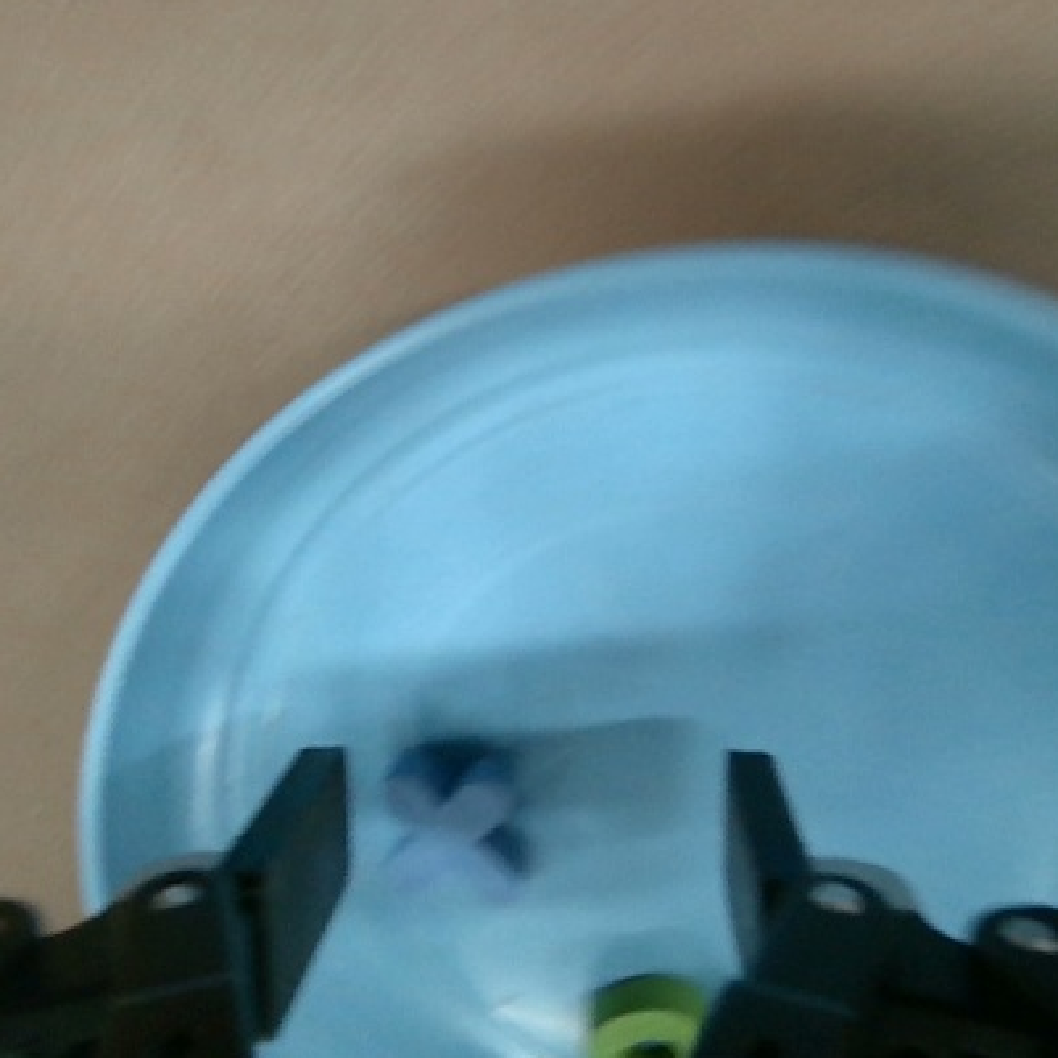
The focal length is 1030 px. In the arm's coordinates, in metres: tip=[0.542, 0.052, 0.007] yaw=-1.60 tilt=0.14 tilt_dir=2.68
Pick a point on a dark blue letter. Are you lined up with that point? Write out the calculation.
Dark blue letter: at (449, 821)
Where the gripper would land: (540, 795)
Gap right in the image ≈ -0.014 m
Gap up in the image ≈ 0.000 m
Image right, in the arm's axes = (cos(yaw), sin(yaw)) = (cos(-1.60), sin(-1.60)) = (-0.029, -1.000)
Image up, in the arm's axes = (-sin(yaw), cos(yaw)) = (1.000, -0.029)
Move = gap right · image right + gap up · image up = -0.014 · (-0.029, -1.000) + 0.000 · (1.000, -0.029) = (0.000, 0.014) m
New position = tip + move = (0.542, 0.052) + (0.000, 0.014) = (0.542, 0.066) m
Distance to move = √(0.000² + 0.014²) = 0.014 m
Lined up (within 0.02 m)? 0.014 < 0.02, so yes
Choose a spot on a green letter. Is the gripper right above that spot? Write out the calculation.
Green letter: at (647, 1022)
Where the gripper would land: (540, 795)
Gap right in the image ≈ 0.018 m
Gap up in the image ≈ -0.040 m
Image right, in the arm's axes = (cos(yaw), sin(yaw)) = (cos(-1.60), sin(-1.60)) = (-0.029, -1.000)
Image up, in the arm's axes = (-sin(yaw), cos(yaw)) = (1.000, -0.029)
Move = gap right · image right + gap up · image up = 0.018 · (-0.029, -1.000) + (-0.040) · (1.000, -0.029) = (-0.041, -0.017) m
New position = tip + move = (0.542, 0.052) + (-0.041, -0.017) = (0.501, 0.035) m
Distance to move = √((-0.041)² + (-0.017)²) = 0.044 m
Lined up (within 0.02 m)? 0.044 ≥ 0.02, so no
